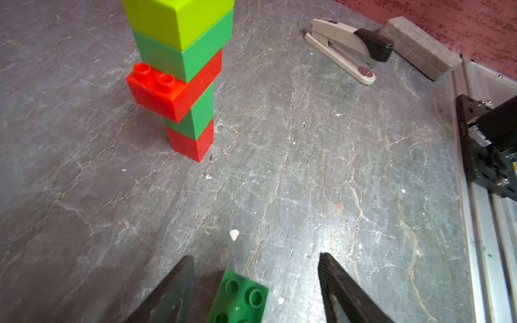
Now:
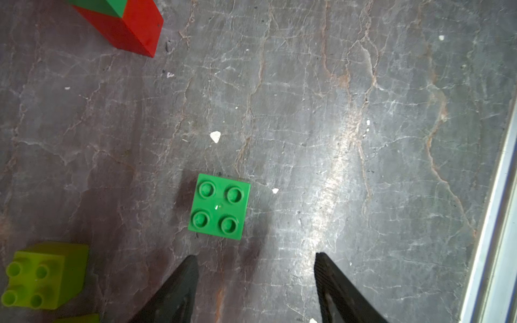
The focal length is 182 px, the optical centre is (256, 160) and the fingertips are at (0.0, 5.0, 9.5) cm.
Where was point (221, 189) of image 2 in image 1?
[244, 289]
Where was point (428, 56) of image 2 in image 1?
[397, 201]
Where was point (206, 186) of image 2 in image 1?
[232, 283]
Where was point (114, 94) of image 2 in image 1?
[160, 182]
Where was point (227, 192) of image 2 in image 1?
[250, 293]
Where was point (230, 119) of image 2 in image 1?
[249, 221]
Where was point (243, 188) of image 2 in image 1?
[263, 291]
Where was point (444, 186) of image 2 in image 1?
[434, 322]
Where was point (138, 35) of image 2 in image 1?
[198, 148]
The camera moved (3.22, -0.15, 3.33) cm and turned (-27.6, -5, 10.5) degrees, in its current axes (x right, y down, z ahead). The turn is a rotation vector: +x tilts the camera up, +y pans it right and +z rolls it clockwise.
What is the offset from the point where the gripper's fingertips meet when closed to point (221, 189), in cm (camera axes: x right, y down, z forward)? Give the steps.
Match in image 1: (244, 289)
Lens distortion: small
Corrected for the turn = (244, 289) rotated by (27.6, 5, -10.5) degrees = (273, 184)
Disparity in x = 273 - 221 = 52 px
Pixels from centre = 273 - 256 = 17 px
Depth = (focal length * move right - pixels from centre * move ahead) / disparity = (182 * 3.22 - 17 * 3.33) / 52 = (586.04 - 56.61) / 52 = 529.43 / 52 = 10.2 cm
Right of the camera = (x - centre x) * depth / focal length = (221 - 256) * 10.2 / 182 = -2.0 cm
Down from the camera = (y - centre y) * depth / focal length = (189 - 160) * 10.2 / 182 = 1.6 cm
Offset = (right, down, depth) - fingertips = (-2.0, 1.6, 10.2) - (0.0, 5.0, 9.5) = (-2.0, -3.4, 0.7) cm
Between the fingers? no
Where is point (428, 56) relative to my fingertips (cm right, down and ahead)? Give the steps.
Match in image 1: (397, 201)
Lens distortion: small, but non-square pixels can throw off triangulation
Estimated depth ≈ 16.1 cm
Right of the camera ≈ 15.3 cm
Down from the camera ≈ -8.6 cm
Offset = (right, down, depth) - fingertips = (15.3, -8.6, 16.1) - (0.0, 5.0, 9.5) = (15.3, -13.6, 6.6) cm
Between the fingers? no
